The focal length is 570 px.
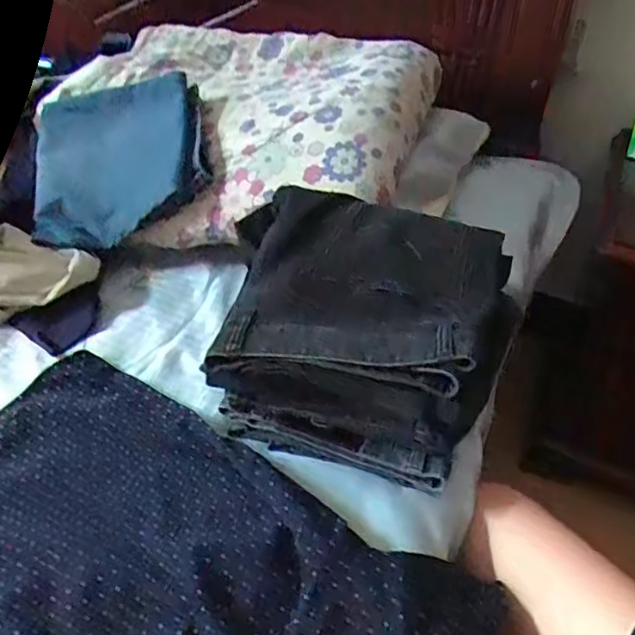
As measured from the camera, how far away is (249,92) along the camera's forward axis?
2.549 ft

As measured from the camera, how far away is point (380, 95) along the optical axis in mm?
735

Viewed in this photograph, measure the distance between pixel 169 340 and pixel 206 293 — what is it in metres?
0.091

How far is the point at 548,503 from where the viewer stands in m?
1.118

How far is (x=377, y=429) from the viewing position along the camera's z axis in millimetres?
525

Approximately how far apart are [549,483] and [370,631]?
0.800 meters

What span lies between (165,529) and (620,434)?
30.97 inches

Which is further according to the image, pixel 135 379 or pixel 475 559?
pixel 135 379

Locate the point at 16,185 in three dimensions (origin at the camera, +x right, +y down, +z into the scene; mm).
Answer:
(-405, -178, 773)

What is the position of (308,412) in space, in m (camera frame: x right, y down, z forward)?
(-0.008, 0.088, 0.531)

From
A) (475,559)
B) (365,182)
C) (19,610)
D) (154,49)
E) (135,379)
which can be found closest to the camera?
(19,610)

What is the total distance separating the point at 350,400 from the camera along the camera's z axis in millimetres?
493

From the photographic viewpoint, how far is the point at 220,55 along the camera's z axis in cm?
87.7

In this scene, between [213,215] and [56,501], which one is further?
[213,215]

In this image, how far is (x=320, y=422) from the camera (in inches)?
21.19

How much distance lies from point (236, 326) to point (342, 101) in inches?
14.38

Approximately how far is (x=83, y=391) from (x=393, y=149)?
1.471 feet

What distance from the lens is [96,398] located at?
58.1 cm

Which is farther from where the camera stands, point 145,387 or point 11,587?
point 145,387

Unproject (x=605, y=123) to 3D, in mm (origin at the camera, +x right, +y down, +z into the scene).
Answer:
(504, -339, 1004)

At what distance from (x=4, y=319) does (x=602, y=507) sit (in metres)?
1.043

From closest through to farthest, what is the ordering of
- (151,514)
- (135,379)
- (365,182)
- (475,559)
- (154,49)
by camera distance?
(151,514) < (475,559) < (135,379) < (365,182) < (154,49)

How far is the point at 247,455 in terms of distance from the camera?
507mm
